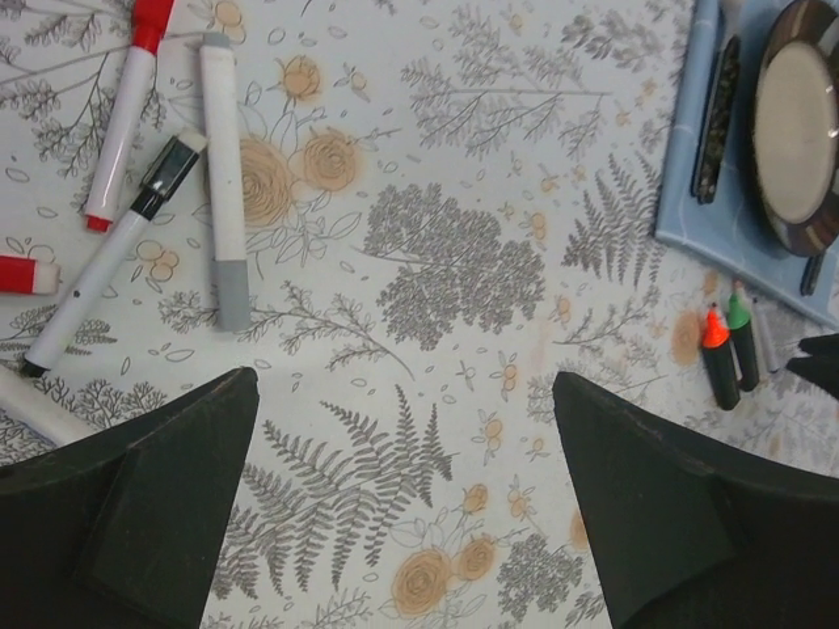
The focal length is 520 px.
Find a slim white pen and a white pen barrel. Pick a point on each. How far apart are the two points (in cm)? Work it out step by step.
Slim white pen: at (216, 53), depth: about 20.4 cm
White pen barrel: at (102, 202), depth: about 19.1 cm
Difference across the image: about 7.3 cm
Depth difference = 20.4 - 19.1 = 1.3 cm
Straight-line distance = sqrt(difference across the image^2 + depth difference^2) = sqrt(7.3^2 + 1.3^2) = 7.4 cm
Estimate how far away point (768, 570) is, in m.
0.060
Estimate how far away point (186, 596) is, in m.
0.103
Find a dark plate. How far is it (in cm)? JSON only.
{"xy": [802, 241], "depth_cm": 46.8}
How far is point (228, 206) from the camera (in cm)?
21.3
